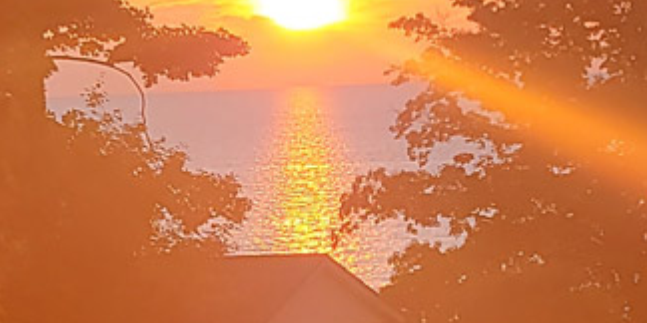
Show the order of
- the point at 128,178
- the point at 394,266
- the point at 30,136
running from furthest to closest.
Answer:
the point at 394,266, the point at 128,178, the point at 30,136

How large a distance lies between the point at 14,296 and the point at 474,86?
15602 millimetres

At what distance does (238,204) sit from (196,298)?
1.75m

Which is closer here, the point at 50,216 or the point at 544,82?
the point at 50,216

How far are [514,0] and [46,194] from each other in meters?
17.1

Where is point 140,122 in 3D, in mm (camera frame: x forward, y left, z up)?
(27256, 3023, 640)

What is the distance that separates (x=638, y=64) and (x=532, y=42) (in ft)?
8.93

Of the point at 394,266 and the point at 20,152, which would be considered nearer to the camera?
the point at 20,152

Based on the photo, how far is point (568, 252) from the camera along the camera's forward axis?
3595cm

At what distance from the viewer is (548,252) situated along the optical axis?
3534cm

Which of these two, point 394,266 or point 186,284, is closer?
point 186,284

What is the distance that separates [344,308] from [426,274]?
27.9ft

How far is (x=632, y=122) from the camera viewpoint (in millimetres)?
38208

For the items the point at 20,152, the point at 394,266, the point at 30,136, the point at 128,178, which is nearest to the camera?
the point at 20,152

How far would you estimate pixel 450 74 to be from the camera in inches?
1536

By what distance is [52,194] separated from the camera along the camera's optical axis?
25.1 m

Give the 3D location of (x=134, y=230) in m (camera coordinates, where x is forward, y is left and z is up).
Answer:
(26.53, 3.05, -1.12)

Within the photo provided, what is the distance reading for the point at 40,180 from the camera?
24.3m

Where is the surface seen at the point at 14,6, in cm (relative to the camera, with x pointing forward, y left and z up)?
(1271, 237, 119)

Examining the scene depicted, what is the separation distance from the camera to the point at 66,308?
26.3 metres

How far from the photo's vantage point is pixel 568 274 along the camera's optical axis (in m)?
29.7

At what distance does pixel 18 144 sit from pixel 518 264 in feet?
58.9

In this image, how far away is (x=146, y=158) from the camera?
27.0 metres
